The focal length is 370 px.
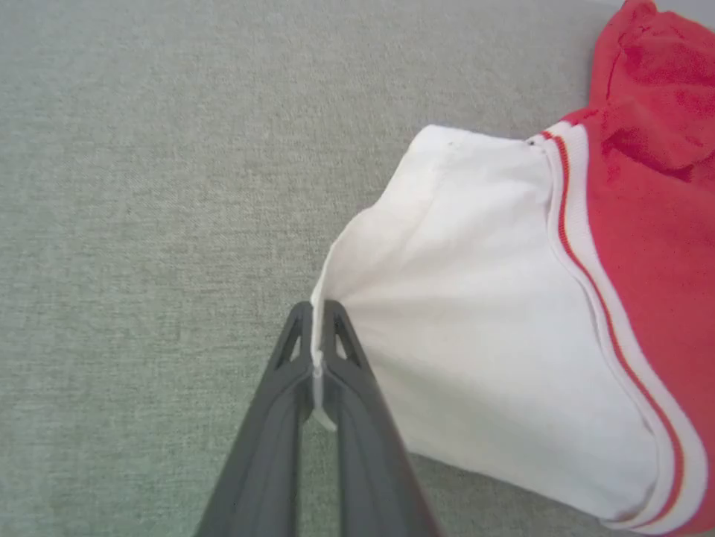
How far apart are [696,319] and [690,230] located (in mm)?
42

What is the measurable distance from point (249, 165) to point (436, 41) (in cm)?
15.5

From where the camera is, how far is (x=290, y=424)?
6.6cm

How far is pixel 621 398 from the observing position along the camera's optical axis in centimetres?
12.5

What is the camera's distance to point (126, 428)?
0.349 ft

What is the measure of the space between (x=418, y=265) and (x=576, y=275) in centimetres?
6.2

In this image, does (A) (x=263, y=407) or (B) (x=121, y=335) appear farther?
(B) (x=121, y=335)

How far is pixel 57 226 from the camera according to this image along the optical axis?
0.413 ft

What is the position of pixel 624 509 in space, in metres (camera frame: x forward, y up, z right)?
(0.116, -0.074, 0.082)

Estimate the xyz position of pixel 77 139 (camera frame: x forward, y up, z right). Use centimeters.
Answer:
(14.5, 5.5, -11.8)

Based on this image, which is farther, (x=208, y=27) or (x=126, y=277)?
(x=208, y=27)

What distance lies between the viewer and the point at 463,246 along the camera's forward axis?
0.141 meters

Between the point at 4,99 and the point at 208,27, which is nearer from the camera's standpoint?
the point at 4,99

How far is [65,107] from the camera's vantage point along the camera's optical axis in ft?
0.501

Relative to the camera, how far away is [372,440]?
0.206 feet

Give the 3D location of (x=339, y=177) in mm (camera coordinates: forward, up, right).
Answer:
(155, 38, -8)

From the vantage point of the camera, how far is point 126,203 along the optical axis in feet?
0.440

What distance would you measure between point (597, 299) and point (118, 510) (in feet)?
0.566

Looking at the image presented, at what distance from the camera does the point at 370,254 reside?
0.429 ft

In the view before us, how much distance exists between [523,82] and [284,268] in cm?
18.2

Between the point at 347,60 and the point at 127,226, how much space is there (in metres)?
0.144

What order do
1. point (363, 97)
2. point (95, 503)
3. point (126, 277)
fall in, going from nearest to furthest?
1. point (95, 503)
2. point (126, 277)
3. point (363, 97)

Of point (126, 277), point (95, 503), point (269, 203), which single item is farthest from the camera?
point (269, 203)
